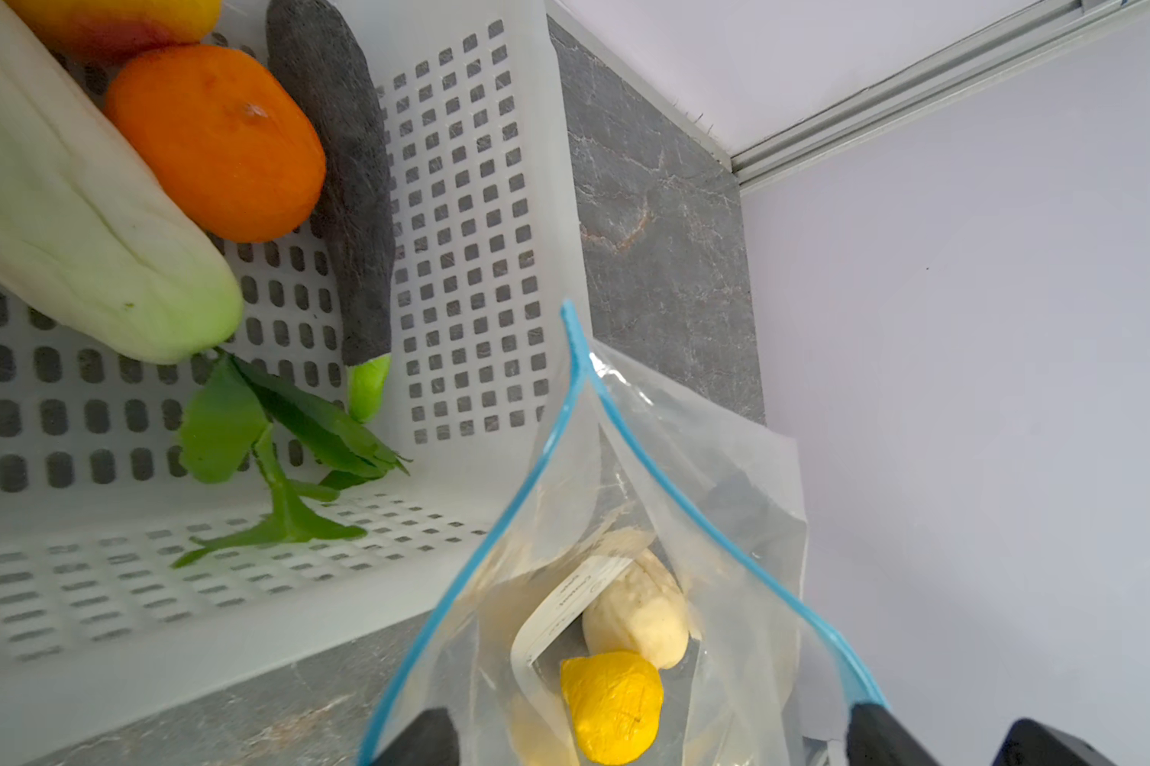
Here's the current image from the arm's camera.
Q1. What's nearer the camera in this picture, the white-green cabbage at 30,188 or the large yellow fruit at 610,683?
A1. the white-green cabbage

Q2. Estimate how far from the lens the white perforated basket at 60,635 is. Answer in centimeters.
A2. about 10.9 cm

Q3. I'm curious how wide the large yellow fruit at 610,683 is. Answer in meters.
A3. about 0.051 m

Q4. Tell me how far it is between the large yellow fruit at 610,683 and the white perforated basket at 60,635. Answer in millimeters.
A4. about 216 mm

